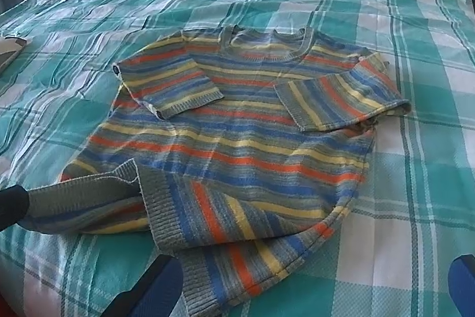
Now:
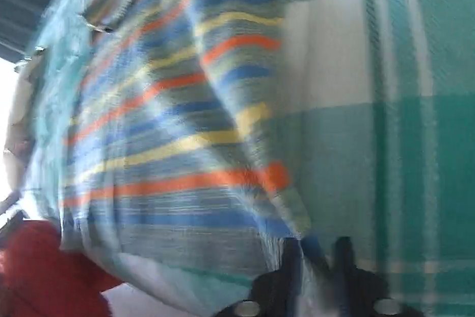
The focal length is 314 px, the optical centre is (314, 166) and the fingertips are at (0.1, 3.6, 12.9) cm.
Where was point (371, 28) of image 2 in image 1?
[413, 253]
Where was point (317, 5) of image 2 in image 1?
[381, 224]
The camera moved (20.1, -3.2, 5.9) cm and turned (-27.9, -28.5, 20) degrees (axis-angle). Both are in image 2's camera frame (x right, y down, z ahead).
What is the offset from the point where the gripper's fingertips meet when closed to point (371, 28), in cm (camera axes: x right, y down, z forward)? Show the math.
Same point in image 1: (413, 253)
Lens distortion: noticeable, but triangulation still works here
Without the rotation = (413, 253) rotated by (27.9, 28.5, -20) degrees = (648, 7)
Shift in x = 648 − 371 = 277 px
Pixels from centre = 648 − 314 = 334 px
Depth = (focal length × move right − pixels from centre × move ahead) / shift = (314 × 20.1 − 334 × 5.9) / 277 = (6311.4 − 1970.6) / 277 = 4340.8 / 277 = 15.7 cm
Right of the camera ≈ 3.1 cm
Down from the camera ≈ -7.5 cm
From the fingertips = (right, down, depth) − fingertips = (3.1, -7.5, 15.7) − (0.1, 3.6, 12.9) = (3.0, -11.1, 2.8) cm
Between the fingers? no
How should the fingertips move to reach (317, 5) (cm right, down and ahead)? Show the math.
Same point in image 1: (381, 224)
Lens distortion: noticeable, but triangulation still works here
Without the rotation = (381, 224) rotated by (27.9, 28.5, -20) degrees = (585, -13)
Shift in x = 585 − 317 = 268 px
Pixels from centre = 585 − 314 = 271 px
Depth = (focal length × move right − pixels from centre × move ahead) / shift = (314 × 20.1 − 271 × 5.9) / 268 = (6311.4 − 1598.9) / 268 = 4712.5 / 268 = 17.6 cm
Right of the camera ≈ 0.2 cm
Down from the camera ≈ -10.0 cm
From the fingertips = (right, down, depth) − fingertips = (0.2, -10.0, 17.6) − (0.1, 3.6, 12.9) = (0.1, -13.6, 4.7) cm
Between the fingers? no
